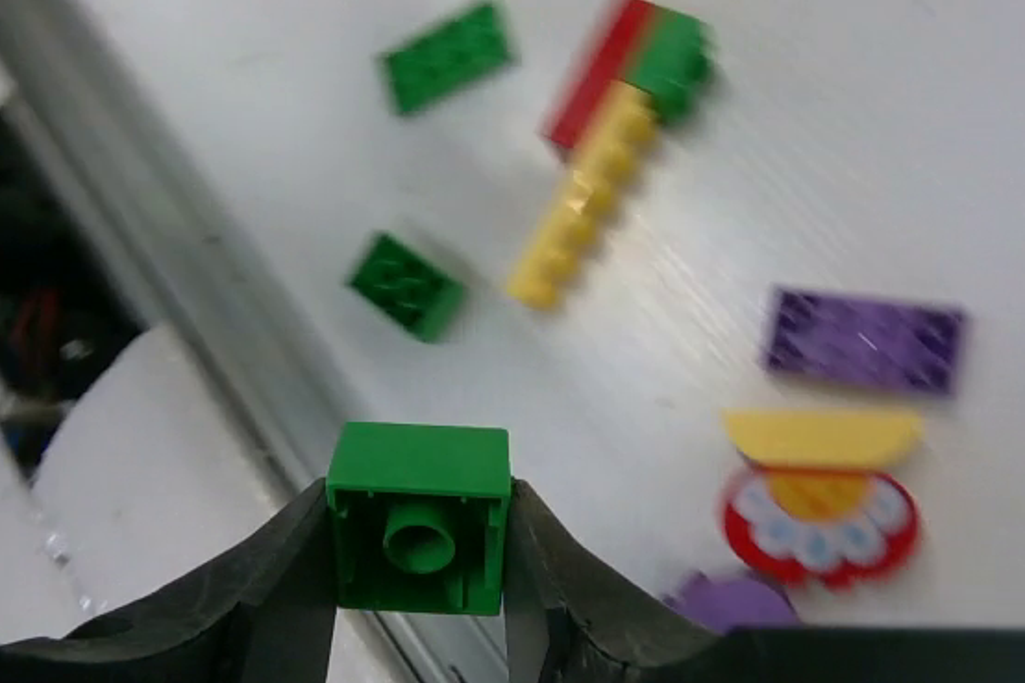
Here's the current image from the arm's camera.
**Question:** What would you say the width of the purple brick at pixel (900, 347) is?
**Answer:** About 3.1 centimeters, judging by the image.

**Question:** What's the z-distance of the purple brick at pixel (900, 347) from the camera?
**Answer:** About 25.5 centimeters from the camera.

